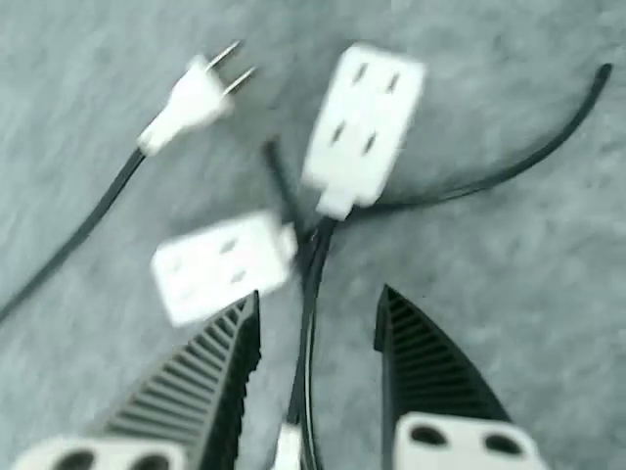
**Question:** Quick one: depth of the grey counter seen at (548, 295)? A rough figure will do.
**Answer:** About 163 millimeters

**Question:** Can you tell me whether the spot at pixel (523, 68) or the spot at pixel (21, 239) is closer to the camera?
**Answer:** The spot at pixel (523, 68)

**Question:** Okay, the spot at pixel (422, 399) versus the spot at pixel (302, 403): which one's closer to the camera?
**Answer:** The spot at pixel (422, 399)

**Question:** How far is the loose two-prong plug seen at (197, 98) from where the picture was taken? A rough figure will do.
**Answer:** About 180 millimeters

**Question:** Give me the depth of the spot at pixel (303, 419). A rough figure will do.
**Answer:** About 184 millimeters

**Question:** distance camera the spot at pixel (591, 33)
A rough figure will do.
**Answer:** About 157 millimeters

